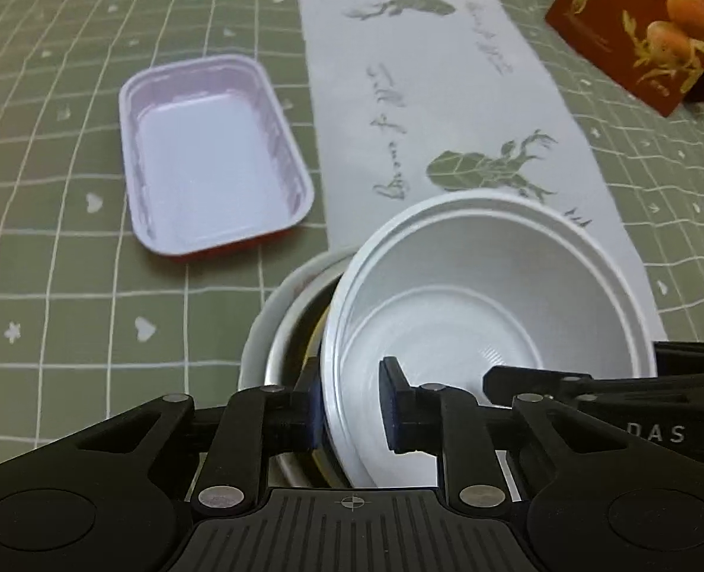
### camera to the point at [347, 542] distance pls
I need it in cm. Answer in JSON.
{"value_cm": 5.4}

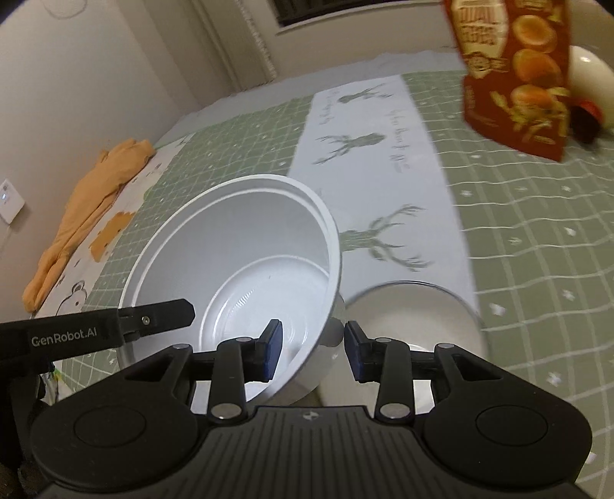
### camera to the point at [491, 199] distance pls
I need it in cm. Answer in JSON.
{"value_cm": 35.8}

